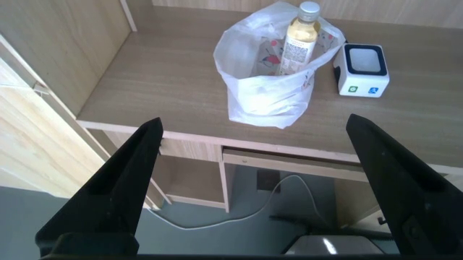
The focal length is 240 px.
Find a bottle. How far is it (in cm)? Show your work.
Position in the image: (301, 35)
Edges: (286, 36), (314, 43)
Size in pixels = sqrt((314 - 286)^2 + (43 - 36)^2) = 29 px
True size: about 5.8 cm
Distance = focal length * true size / size in pixels = 240 * 5.8 / 29 = 48.0 cm
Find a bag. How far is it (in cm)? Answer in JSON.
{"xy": [269, 98], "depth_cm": 44.7}
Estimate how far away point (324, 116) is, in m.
0.525
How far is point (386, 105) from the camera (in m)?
0.543
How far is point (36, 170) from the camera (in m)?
0.804
